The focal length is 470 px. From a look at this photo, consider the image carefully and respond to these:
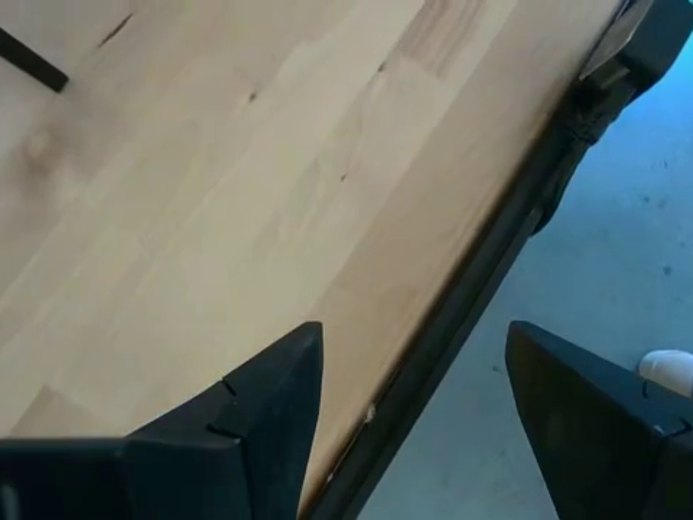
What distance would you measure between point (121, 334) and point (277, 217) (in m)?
0.102

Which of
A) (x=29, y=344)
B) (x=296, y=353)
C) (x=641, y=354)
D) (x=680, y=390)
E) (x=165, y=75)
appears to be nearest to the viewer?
(x=296, y=353)

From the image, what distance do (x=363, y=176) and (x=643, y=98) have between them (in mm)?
1200

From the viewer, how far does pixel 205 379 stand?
24.7 centimetres

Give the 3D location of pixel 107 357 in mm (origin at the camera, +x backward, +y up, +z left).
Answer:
(-248, -51, 124)

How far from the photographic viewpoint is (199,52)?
0.271 metres

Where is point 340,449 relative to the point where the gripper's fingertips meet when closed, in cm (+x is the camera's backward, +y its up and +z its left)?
(-13.7, -8.0, 1.9)

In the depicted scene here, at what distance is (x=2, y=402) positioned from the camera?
0.802 feet

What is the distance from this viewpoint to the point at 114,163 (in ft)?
0.860

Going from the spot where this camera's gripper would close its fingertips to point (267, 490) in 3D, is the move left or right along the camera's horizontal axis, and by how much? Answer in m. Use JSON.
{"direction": "left", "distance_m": 0.027}

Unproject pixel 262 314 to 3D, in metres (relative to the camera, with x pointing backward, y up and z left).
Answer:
(-0.252, -0.029, 0.045)

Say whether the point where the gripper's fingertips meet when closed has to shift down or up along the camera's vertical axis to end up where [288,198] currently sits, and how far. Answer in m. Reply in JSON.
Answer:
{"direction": "up", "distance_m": 0.054}

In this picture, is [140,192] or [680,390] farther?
[680,390]

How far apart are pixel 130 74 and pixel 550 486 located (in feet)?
0.936

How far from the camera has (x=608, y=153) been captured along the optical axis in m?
1.117

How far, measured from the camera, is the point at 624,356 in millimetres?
1045

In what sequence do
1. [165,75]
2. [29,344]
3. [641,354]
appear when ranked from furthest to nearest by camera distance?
[641,354] → [165,75] → [29,344]

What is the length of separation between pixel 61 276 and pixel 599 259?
44.10 inches

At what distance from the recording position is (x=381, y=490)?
38.60 inches

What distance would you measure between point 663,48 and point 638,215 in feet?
3.429

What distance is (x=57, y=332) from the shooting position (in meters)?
0.249

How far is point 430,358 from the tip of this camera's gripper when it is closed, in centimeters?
14.8

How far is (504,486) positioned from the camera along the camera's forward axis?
0.985 meters

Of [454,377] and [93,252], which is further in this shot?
[454,377]

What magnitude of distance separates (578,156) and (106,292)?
258mm

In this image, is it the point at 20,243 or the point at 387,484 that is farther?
the point at 387,484

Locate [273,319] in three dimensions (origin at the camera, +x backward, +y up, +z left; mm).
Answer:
(-252, -32, 39)
